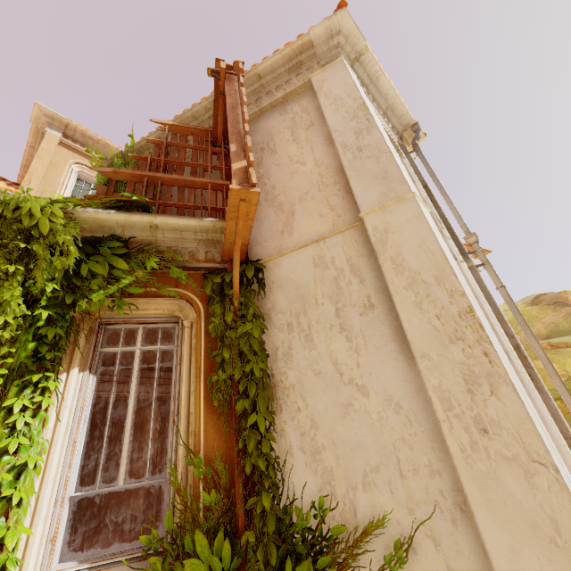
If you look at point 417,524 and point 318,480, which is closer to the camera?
point 417,524

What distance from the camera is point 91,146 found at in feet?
34.9

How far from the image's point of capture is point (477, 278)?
209 inches

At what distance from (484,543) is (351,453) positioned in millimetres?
1142

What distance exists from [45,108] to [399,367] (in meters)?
13.1

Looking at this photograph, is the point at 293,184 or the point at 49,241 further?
the point at 293,184

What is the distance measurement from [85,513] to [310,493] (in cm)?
1172

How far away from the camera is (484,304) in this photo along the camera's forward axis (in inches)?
191

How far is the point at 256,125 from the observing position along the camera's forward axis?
20.4 feet

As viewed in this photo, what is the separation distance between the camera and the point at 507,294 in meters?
5.09

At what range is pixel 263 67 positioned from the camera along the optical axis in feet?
19.5

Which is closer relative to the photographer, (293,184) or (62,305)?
(62,305)

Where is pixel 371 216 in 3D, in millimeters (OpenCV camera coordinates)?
(1138, -914, 3773)

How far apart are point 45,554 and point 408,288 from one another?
4458 mm

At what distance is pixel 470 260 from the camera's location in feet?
18.0

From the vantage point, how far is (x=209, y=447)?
328 cm

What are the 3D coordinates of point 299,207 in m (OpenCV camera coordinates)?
(0.22, -1.27, 4.64)

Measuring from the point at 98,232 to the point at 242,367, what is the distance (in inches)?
109

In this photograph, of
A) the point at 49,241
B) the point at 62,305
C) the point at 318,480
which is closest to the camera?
the point at 318,480

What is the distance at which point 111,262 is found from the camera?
12.8 ft

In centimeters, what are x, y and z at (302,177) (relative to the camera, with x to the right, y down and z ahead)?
(30, -186, 491)

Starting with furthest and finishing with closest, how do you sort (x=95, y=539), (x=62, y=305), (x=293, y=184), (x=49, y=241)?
(x=95, y=539) → (x=293, y=184) → (x=49, y=241) → (x=62, y=305)

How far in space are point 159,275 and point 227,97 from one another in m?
3.06
